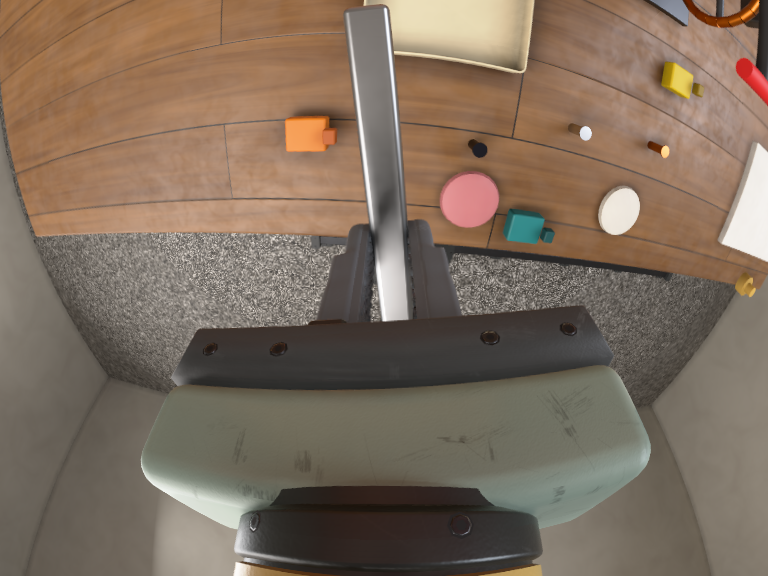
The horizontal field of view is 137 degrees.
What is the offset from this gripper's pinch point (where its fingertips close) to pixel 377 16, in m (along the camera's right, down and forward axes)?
(-0.006, -0.077, -0.072)

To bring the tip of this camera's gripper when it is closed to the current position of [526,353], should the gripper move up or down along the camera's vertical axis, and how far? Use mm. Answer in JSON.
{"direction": "down", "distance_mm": 40}

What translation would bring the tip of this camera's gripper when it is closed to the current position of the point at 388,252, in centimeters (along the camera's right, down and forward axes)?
(-0.1, 0.8, -0.9)

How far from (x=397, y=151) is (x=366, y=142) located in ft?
0.044

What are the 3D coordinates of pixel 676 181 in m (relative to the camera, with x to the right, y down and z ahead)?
(0.583, -0.212, 0.424)

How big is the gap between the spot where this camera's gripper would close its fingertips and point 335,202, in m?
0.362

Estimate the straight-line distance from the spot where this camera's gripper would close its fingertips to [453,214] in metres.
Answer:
0.356

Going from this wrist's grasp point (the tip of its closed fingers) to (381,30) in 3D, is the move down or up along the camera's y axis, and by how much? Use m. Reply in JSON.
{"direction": "up", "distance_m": 0.072}

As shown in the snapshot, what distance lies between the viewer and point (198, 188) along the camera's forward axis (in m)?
0.475

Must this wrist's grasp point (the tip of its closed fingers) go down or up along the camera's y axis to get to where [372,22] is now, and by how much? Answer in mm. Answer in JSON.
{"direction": "up", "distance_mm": 75}

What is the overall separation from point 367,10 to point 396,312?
0.481 feet

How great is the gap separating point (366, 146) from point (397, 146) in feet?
0.042

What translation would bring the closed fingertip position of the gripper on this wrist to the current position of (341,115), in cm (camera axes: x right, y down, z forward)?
(-6.4, -22.3, 25.1)

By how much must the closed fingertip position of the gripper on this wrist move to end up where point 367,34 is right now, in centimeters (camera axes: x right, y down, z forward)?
(-1.0, -7.0, -6.7)

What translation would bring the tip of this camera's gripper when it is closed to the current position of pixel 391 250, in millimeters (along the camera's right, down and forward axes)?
(0, 7, -10)

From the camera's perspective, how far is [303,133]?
0.403m

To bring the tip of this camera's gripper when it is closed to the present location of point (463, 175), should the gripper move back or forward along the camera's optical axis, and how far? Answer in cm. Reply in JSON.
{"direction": "forward", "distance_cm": 29.2}

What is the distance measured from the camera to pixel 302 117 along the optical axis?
1.300ft

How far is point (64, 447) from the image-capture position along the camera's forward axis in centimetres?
162.5

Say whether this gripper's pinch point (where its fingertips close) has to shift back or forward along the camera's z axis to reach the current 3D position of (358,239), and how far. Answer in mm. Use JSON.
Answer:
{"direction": "back", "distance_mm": 20}
